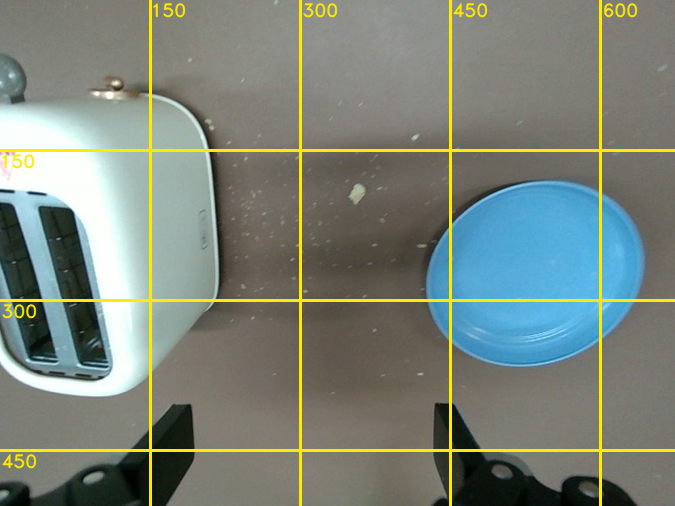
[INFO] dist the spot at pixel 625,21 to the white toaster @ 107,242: 0.425 metres
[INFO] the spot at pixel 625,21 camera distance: 0.323 metres
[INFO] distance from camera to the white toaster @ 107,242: 0.268 metres
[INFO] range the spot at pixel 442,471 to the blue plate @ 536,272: 0.320 metres
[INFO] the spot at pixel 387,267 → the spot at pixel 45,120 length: 0.307 metres
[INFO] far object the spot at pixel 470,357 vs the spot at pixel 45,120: the spot at pixel 470,357
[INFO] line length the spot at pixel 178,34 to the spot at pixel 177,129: 0.086 metres
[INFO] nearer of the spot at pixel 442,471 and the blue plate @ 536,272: the spot at pixel 442,471
